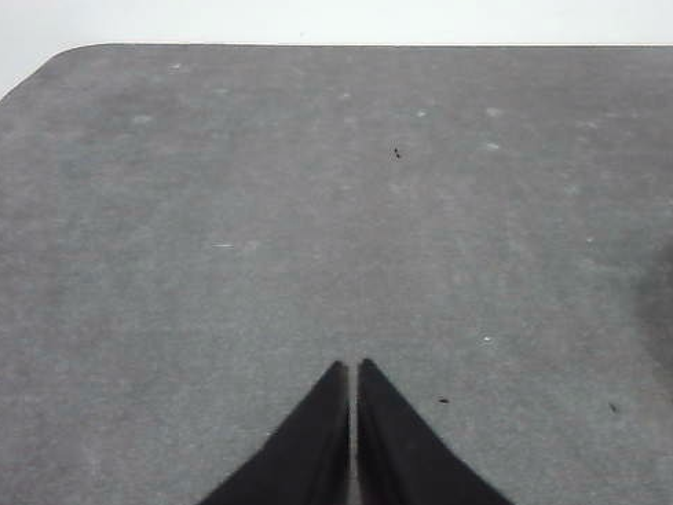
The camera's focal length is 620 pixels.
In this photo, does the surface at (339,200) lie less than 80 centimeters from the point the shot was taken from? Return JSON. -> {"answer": true}
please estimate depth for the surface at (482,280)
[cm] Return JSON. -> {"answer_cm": 34.3}
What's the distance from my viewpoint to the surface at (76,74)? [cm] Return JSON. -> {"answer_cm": 60.8}
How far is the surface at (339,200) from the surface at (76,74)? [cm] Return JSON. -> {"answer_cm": 34.7}
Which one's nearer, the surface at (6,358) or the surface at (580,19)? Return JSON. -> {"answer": "surface at (6,358)"}
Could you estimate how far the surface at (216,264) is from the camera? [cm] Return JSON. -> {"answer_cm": 35.4}
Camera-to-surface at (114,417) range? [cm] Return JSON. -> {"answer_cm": 26.6}
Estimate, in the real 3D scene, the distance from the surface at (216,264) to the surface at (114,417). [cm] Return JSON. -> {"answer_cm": 11.0}
